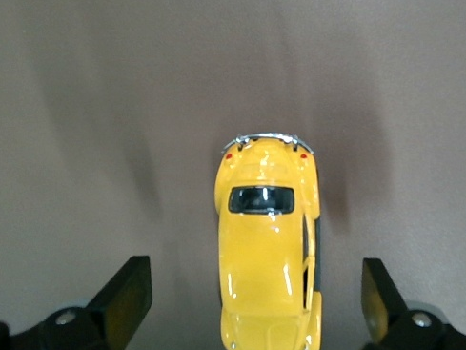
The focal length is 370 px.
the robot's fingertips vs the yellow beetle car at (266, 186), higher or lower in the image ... lower
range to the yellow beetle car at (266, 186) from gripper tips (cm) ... 4.2
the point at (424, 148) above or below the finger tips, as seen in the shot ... above
